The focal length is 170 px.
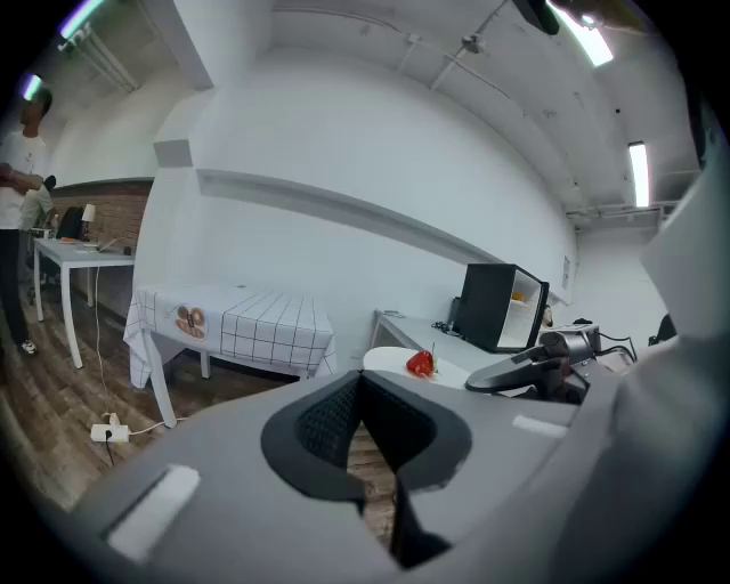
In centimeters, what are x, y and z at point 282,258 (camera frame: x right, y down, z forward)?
(-55.5, -21.5, 109.1)

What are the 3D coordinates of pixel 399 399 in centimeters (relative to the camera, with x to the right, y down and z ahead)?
(1.7, 5.2, 7.2)

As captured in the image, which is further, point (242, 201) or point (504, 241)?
point (504, 241)

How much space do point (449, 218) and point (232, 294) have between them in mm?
1506

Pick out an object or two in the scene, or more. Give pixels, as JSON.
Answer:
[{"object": "plate", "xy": [392, 361]}, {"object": "person", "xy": [15, 193]}]

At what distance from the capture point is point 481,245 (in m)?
1.32

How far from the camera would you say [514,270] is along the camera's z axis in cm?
71.2

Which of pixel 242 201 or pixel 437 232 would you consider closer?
pixel 242 201

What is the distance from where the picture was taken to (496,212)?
4.382 feet

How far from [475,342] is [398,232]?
93.0 centimetres

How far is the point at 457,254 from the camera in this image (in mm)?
1439

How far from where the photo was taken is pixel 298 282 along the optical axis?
113.8 centimetres

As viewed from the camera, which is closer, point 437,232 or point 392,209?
point 392,209

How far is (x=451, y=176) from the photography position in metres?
1.17

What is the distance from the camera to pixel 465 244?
52.73 inches

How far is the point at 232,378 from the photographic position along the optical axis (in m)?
1.03

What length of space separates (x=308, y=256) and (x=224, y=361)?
3.577 feet

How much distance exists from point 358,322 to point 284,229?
2.783 feet
